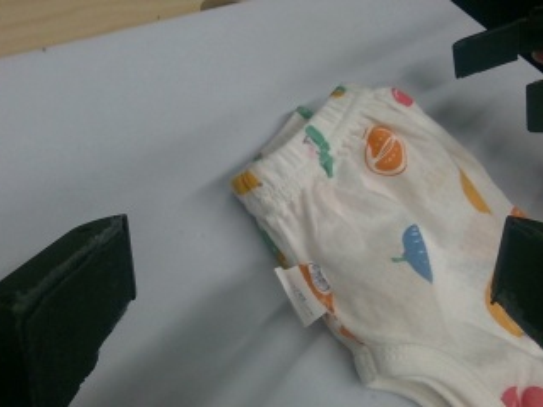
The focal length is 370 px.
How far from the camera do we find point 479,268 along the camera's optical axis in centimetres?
19.5

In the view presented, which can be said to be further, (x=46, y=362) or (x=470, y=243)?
(x=470, y=243)

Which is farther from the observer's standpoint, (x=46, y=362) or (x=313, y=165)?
(x=313, y=165)

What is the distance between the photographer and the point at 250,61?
0.766ft

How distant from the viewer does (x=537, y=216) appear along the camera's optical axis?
23.9 centimetres

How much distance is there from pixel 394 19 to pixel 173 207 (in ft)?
0.917

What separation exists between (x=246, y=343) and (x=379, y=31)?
0.908ft

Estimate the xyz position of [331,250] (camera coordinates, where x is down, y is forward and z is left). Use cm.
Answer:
(1.9, 14.9, -2.4)

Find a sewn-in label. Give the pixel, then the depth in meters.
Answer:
[299, 295], 0.138 meters

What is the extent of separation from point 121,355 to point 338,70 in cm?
22.0

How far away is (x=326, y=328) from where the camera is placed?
15.5cm

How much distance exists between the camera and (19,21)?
0.731 ft

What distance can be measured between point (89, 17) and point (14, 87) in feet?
0.326

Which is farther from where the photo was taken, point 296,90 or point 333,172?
point 296,90

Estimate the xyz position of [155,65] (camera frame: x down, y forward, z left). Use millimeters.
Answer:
(-77, 206, 65)

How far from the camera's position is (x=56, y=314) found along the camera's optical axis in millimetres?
61

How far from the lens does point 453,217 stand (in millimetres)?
185

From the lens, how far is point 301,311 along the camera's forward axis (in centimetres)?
13.5
